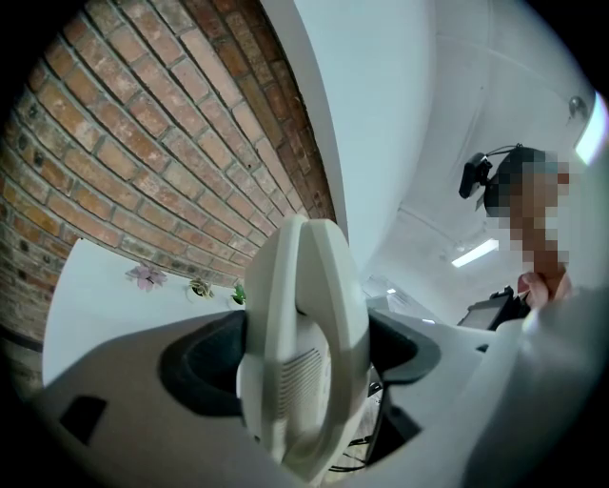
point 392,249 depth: 3232 millimetres
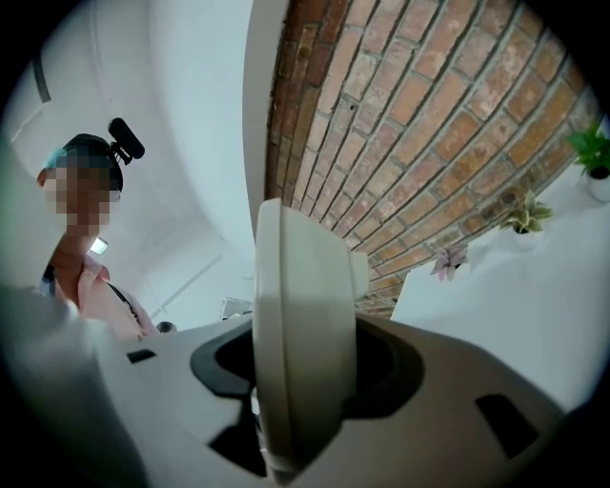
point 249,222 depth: 792 millimetres
